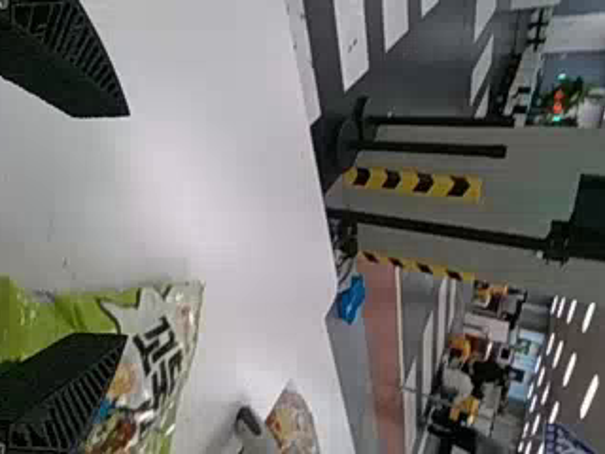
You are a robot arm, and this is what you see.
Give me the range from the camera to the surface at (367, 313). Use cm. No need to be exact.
About 364 centimeters

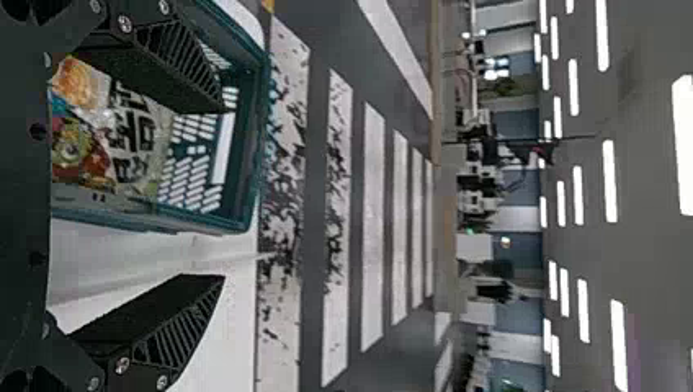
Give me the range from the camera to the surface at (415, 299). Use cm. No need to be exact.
About 495 centimeters

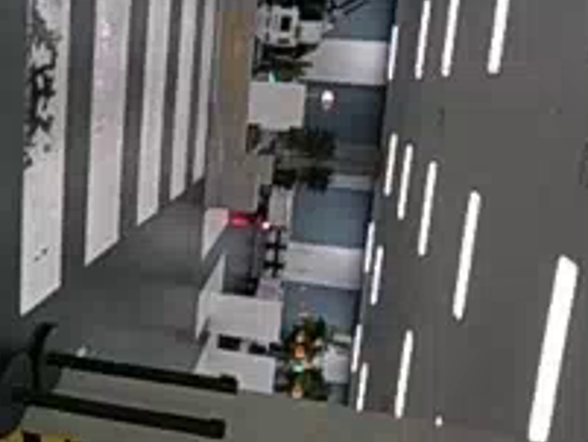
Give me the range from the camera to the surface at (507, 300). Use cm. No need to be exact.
About 533 centimeters

